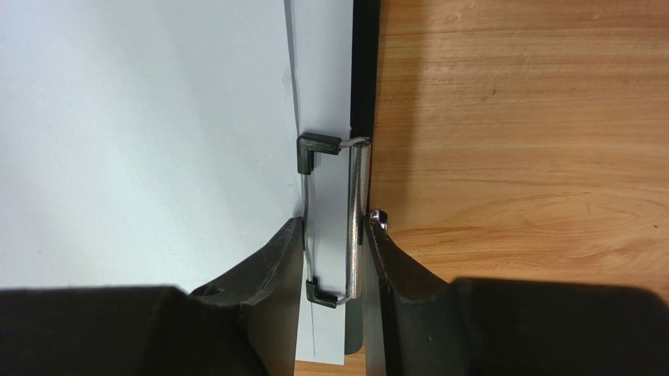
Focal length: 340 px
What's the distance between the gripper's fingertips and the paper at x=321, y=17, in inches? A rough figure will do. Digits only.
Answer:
3
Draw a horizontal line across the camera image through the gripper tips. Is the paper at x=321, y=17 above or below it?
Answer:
above
